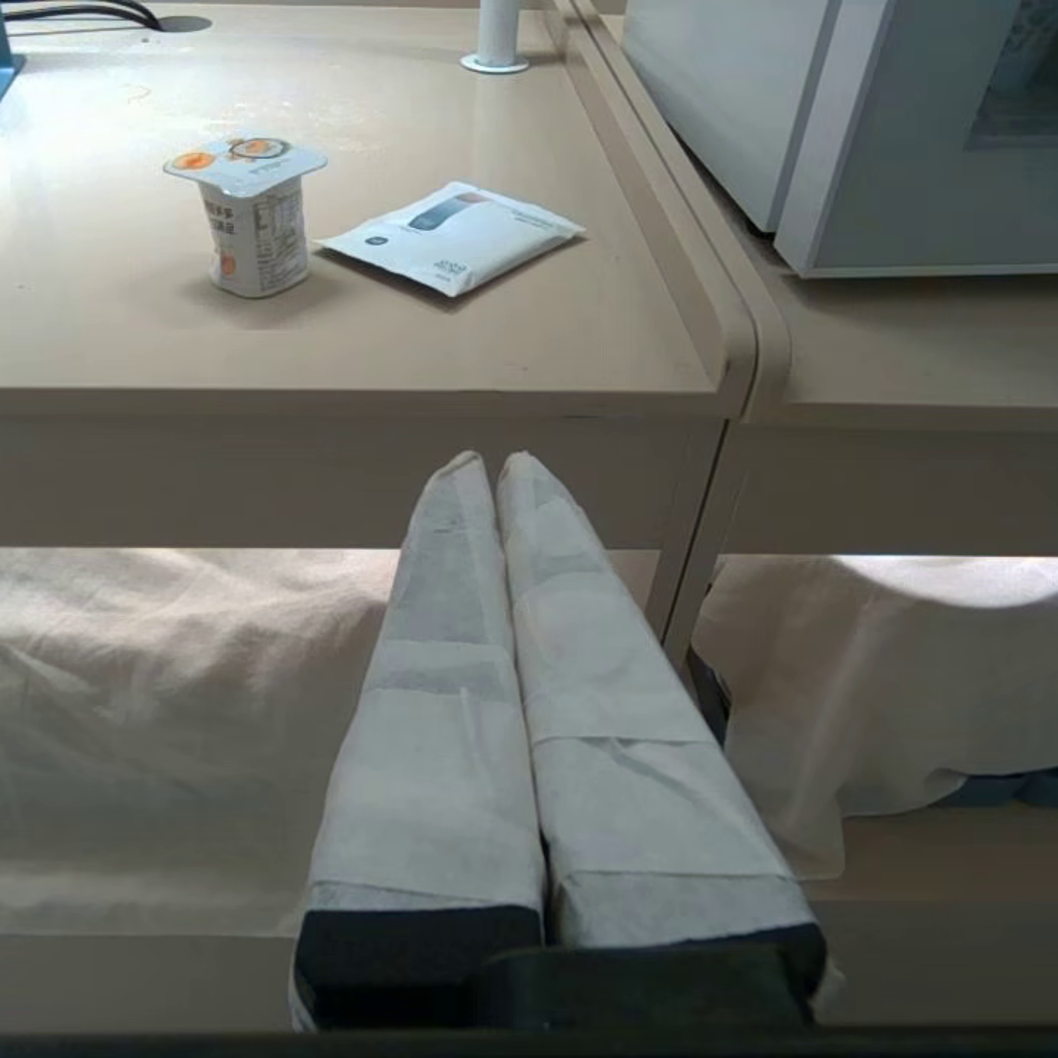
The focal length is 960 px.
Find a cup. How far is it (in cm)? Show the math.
Position in the image: (249, 213)
Opposite edges: (233, 138), (297, 282)
Apparent size = √((297 − 233)² + (282 − 138)²) = 158 px
Actual size ≈ 7.5 cm
Depth = focal length × actual size ÷ apparent size = 960 × 7.5 ÷ 158 = 45.6 cm
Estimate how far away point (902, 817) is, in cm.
82.9
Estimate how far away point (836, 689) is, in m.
0.74
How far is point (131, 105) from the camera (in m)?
0.70
